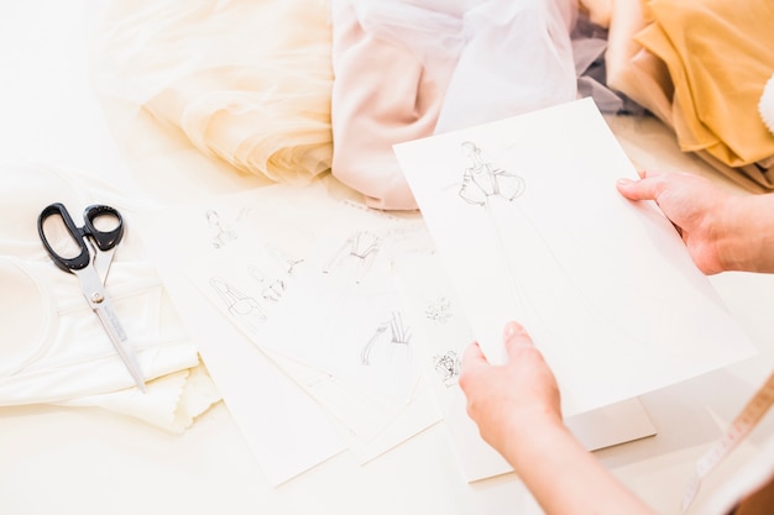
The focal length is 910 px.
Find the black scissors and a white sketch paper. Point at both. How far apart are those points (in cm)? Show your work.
Black scissors: pixel (92, 264), depth ≈ 83.7 cm
White sketch paper: pixel (570, 257), depth ≈ 77.0 cm
Offset in the image plane ≈ 42.7 cm
Depth offset = 83.7 − 77.0 = 6.7 cm
Total distance = √(offset in the image plane² + depth offset²) = √(42.7² + 6.7²) = 43.2 cm
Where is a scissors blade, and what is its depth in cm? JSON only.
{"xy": [109, 321], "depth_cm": 80.3}
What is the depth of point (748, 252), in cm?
78.1
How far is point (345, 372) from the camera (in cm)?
80.5
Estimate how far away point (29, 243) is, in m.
0.84
